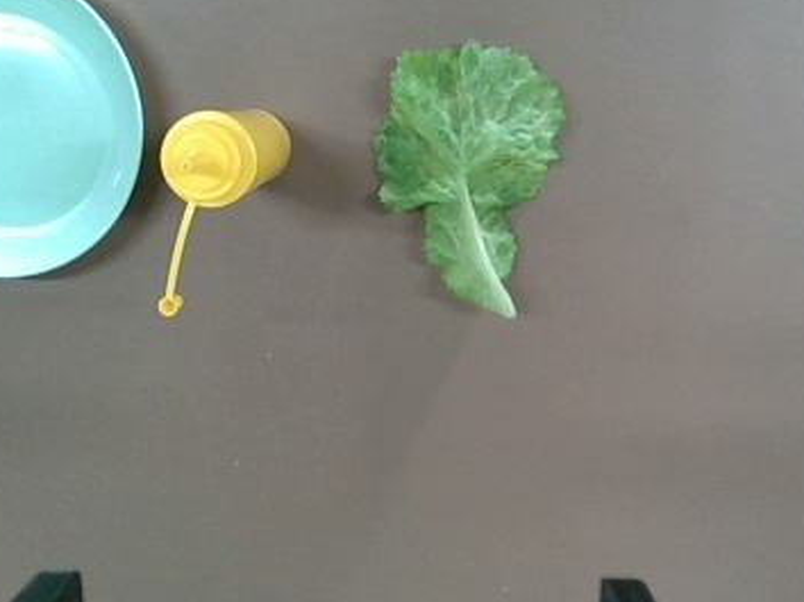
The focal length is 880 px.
If the arm was aimed at the green lettuce leaf located at column 471, row 128 but stopped at the yellow squeeze bottle located at column 216, row 155, on which side of its target did it miss, left or right?
Left.
To pan the camera from the green lettuce leaf located at column 471, row 128 toward the yellow squeeze bottle located at column 216, row 155, which way should it not turn, left or right?
Right.
